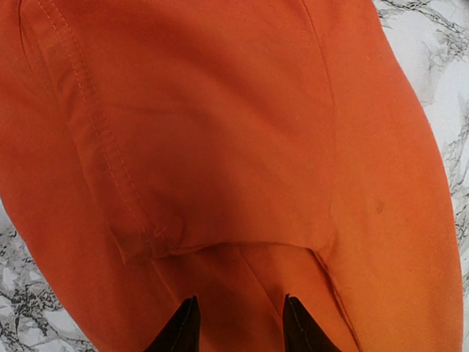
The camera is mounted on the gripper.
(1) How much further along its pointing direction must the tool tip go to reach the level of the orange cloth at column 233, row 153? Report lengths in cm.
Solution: 4 cm
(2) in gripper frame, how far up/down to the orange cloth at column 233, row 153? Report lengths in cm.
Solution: 5 cm up
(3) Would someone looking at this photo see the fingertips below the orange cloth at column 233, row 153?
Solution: yes
